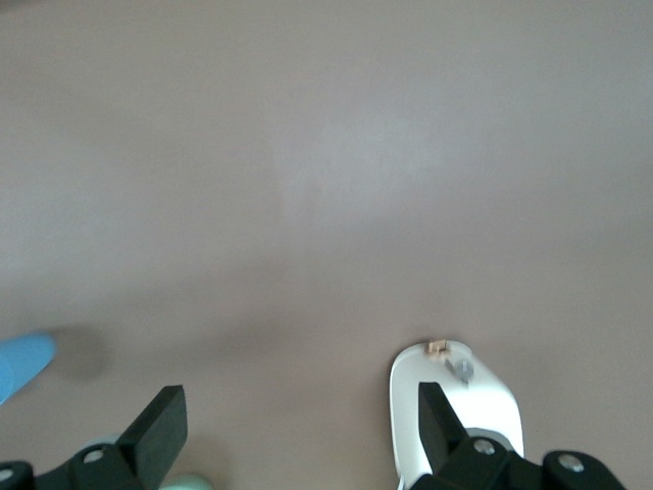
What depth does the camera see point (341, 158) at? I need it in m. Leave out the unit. 0.568
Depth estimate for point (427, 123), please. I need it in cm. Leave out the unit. 56.8
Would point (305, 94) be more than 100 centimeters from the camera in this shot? no
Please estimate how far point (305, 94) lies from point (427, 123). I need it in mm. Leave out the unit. 178
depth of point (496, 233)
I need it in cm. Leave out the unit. 59.0
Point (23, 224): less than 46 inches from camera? yes
